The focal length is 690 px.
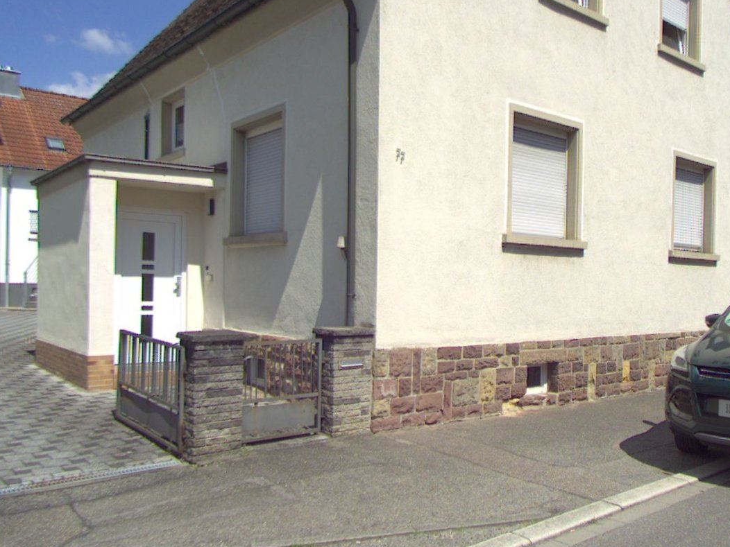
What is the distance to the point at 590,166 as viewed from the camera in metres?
8.53

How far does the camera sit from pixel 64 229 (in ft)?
30.0

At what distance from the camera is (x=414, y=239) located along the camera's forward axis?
22.3ft

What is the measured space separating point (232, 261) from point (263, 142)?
4.94 feet

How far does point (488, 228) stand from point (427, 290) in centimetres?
110

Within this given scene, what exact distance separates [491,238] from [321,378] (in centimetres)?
251

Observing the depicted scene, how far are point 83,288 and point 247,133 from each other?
2.72 metres

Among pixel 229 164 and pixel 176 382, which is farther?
pixel 229 164

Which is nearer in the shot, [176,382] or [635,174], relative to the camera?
[176,382]

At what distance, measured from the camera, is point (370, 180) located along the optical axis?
6630 millimetres

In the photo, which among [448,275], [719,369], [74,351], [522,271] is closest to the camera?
[719,369]

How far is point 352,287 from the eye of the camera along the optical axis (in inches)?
264

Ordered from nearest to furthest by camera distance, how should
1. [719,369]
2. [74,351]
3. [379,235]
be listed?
[719,369] < [379,235] < [74,351]

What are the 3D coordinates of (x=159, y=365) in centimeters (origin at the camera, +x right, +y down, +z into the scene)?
(-173, 75, 596)

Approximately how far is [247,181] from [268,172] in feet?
1.87

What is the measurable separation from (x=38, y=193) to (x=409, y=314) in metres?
6.42

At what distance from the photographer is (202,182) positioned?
8.97 m

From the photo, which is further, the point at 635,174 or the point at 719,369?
the point at 635,174

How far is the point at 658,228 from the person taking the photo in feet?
31.3

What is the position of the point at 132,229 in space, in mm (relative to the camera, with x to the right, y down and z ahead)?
(-3012, -543, 9221)

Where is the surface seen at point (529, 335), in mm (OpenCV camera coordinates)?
(1912, 690, 7842)

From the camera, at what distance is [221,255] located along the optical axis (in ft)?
30.3

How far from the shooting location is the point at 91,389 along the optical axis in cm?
811
